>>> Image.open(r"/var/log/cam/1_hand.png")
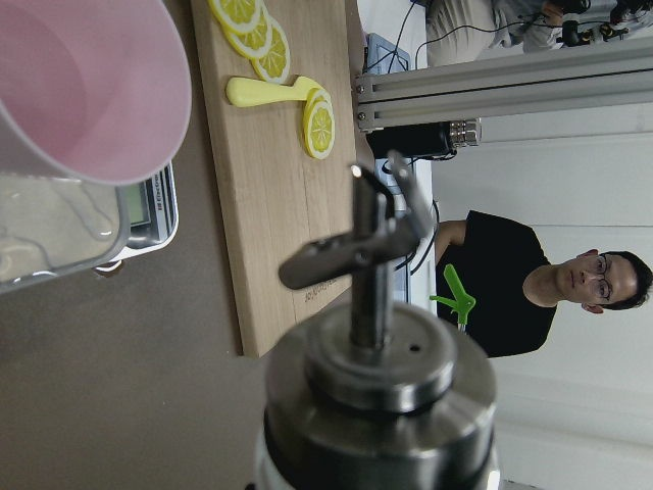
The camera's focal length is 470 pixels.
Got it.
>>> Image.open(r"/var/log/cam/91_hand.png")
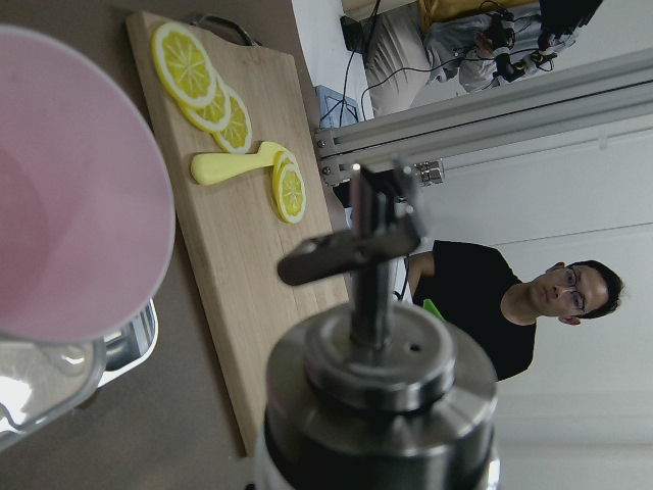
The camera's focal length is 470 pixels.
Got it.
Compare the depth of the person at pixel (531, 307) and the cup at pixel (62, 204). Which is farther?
person
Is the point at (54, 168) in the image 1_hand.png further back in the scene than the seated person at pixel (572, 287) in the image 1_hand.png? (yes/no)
No
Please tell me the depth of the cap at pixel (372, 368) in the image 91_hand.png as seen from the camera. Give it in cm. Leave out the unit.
16.8
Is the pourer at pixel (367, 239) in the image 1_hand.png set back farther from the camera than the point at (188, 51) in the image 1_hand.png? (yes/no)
No
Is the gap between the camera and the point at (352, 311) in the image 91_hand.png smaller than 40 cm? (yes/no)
Yes
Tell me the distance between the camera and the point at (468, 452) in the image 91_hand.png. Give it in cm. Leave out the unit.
16.5
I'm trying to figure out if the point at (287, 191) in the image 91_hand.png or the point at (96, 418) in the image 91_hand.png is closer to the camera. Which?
point at (96, 418) in the image 91_hand.png
